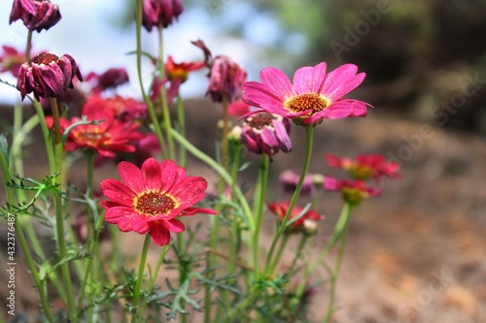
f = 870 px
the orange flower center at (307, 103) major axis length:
0.017 m
